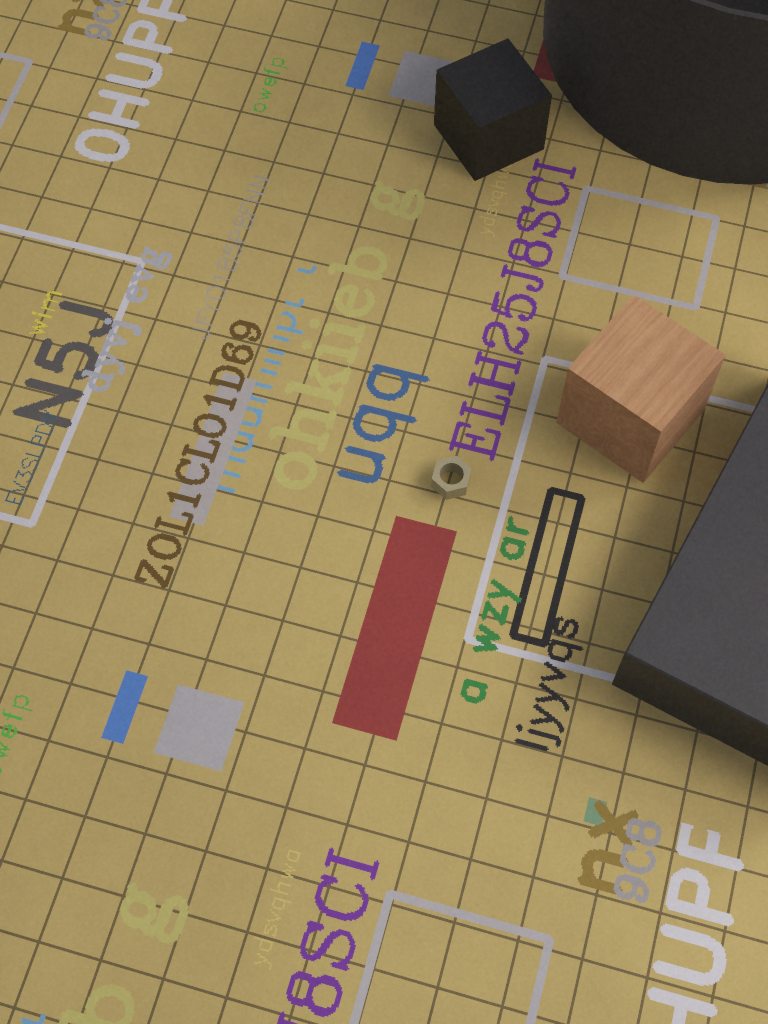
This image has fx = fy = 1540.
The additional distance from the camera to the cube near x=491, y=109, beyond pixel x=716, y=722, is 11 cm.
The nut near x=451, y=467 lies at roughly 69 cm from the camera.
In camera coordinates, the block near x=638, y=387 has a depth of 66 cm.
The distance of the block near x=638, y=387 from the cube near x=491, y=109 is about 17 cm.
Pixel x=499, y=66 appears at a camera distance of 74 cm.
